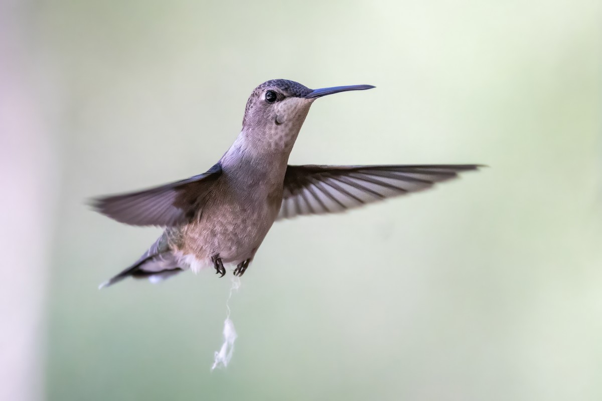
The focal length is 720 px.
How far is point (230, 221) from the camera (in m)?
0.157
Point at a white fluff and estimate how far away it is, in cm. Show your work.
Position in the image: (228, 332)
Endpoints: (222, 366), (237, 277)
Size in the image = √((237 - 222)² + (366 - 277)²) = 90 px
True size ≈ 2.1 cm
Depth = focal length × true size / size in the image = 720 × 2.1 / 90 = 16.8 cm
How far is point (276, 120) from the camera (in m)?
0.152
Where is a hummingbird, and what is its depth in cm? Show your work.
Position in the image: (255, 190)
Endpoints: (101, 283), (477, 166)
Size in the image = √((477 - 101)² + (283 - 166)²) = 394 px
True size ≈ 8.7 cm
Depth = focal length × true size / size in the image = 720 × 8.7 / 394 = 15.9 cm
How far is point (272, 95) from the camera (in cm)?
15.2
